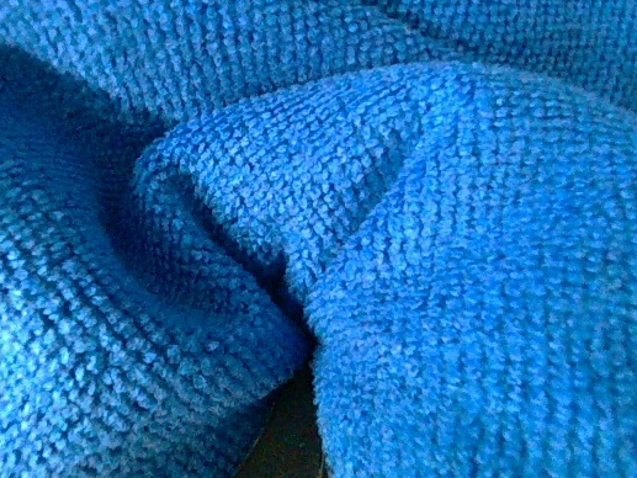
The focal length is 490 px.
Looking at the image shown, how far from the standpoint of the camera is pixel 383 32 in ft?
0.230

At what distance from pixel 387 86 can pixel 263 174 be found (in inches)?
0.78

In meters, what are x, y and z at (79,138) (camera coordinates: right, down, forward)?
(-0.035, -0.015, 0.069)

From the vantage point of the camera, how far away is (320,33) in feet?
0.222

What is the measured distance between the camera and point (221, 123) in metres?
0.067

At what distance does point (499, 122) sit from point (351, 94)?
0.062 ft

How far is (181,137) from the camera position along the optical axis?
68mm

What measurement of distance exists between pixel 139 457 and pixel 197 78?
51mm

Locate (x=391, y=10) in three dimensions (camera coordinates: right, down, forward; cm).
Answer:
(1.1, -3.4, 7.2)

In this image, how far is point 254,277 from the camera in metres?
0.069

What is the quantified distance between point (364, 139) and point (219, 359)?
0.033m

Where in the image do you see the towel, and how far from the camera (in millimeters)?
[417,195], 61 millimeters

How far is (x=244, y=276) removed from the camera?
6.8 centimetres

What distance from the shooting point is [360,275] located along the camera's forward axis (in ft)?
0.206

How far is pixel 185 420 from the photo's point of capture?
2.39 inches
